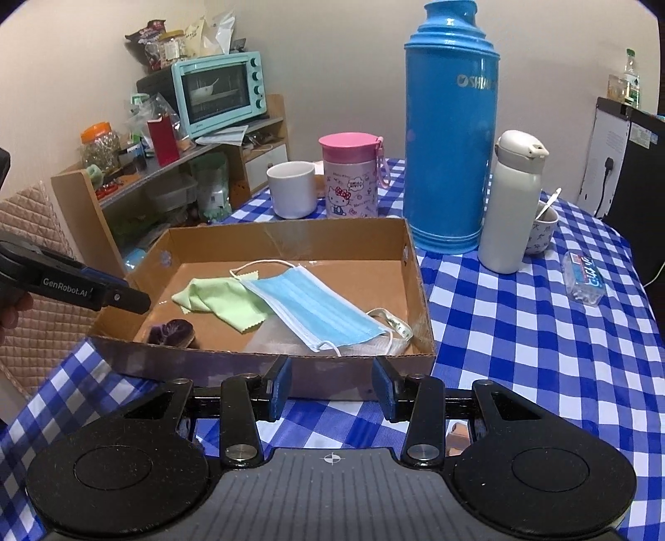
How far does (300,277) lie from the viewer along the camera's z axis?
390 millimetres

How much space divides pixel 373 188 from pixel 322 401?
1.078 feet

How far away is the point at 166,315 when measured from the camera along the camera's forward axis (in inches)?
14.02

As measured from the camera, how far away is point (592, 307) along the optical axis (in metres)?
0.31

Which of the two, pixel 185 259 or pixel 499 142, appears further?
pixel 185 259

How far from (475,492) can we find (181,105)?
1.12m

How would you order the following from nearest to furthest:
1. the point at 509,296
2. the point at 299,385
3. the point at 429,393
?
the point at 429,393 → the point at 299,385 → the point at 509,296

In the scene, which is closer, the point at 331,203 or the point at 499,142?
the point at 499,142

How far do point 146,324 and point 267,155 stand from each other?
101.1 cm

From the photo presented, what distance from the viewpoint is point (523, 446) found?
5.2 centimetres

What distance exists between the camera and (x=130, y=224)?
3.052 feet

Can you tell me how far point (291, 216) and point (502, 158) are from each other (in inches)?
13.62

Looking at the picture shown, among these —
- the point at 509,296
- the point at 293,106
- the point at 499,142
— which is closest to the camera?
the point at 499,142

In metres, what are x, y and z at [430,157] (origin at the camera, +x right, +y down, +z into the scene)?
(0.126, -0.167, 0.359)

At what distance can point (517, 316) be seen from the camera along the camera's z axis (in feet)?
1.05

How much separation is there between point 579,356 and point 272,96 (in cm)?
135.1

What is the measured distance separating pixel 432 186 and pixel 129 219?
3.386 ft

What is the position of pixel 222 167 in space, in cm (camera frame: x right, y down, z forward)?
(-41.0, -45.1, 105.6)

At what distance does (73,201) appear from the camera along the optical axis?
62.0 centimetres

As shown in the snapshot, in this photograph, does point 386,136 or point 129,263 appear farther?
point 386,136

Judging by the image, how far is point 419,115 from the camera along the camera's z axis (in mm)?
338

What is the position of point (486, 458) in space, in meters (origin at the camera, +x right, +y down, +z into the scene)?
(0.032, 0.035, 0.051)

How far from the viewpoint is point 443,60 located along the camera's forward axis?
0.872 ft
